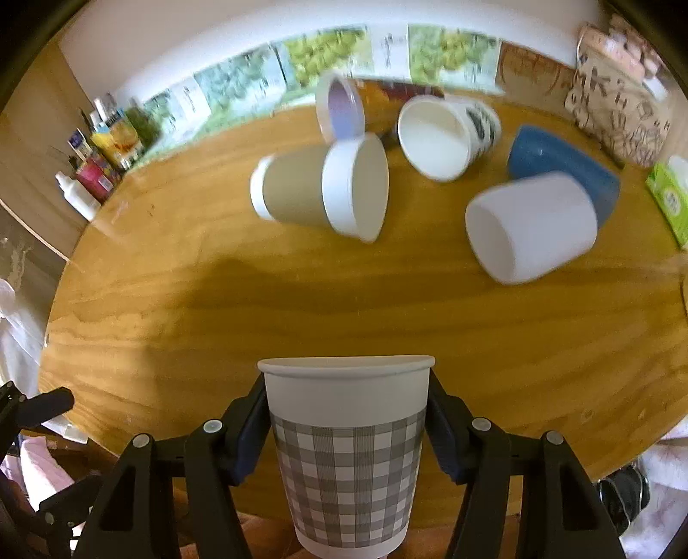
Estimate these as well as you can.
How far is the wooden table at x=301, y=310 from me, looking through this camera?
Roughly 0.170 m
Can you tell how far the grey-checked paper cup at x=347, y=456 is from the camera?
Roughly 0.067 m
Say the depth of the surface at x=279, y=349.
Roughly 0.162 m
